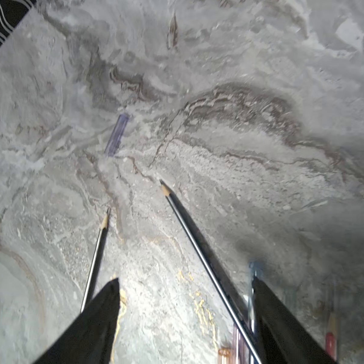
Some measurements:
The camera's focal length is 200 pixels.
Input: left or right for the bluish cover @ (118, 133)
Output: Left
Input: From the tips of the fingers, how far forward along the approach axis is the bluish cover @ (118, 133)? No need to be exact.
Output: 17 centimeters
